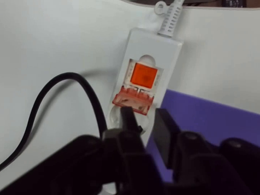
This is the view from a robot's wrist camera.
[INFO] depth of point (167, 25): 26 cm
[INFO] point (52, 45) / point (2, 66) distance: 8 cm
[INFO] Euclidean distance point (75, 56) to point (17, 75): 8 cm
[INFO] point (112, 11) / point (35, 152) distance: 21 cm
[INFO] point (75, 56) range from camera: 30 cm
